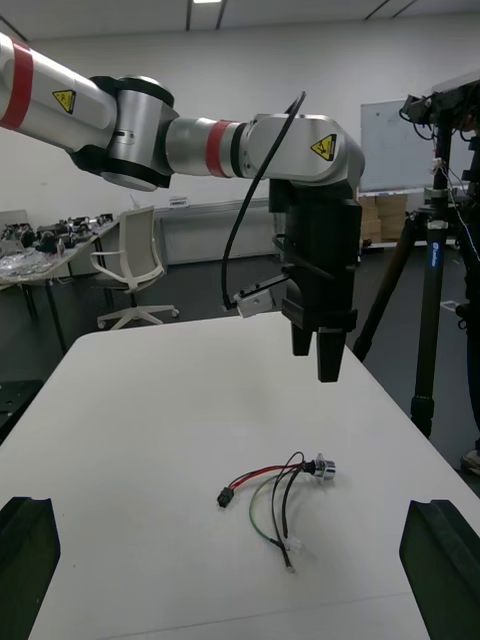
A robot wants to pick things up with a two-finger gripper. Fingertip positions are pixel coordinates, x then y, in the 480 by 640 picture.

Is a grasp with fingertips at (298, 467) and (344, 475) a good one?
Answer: No

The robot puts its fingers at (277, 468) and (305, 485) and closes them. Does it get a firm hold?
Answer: Yes

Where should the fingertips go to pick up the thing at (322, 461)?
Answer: [[279, 466], [306, 486]]

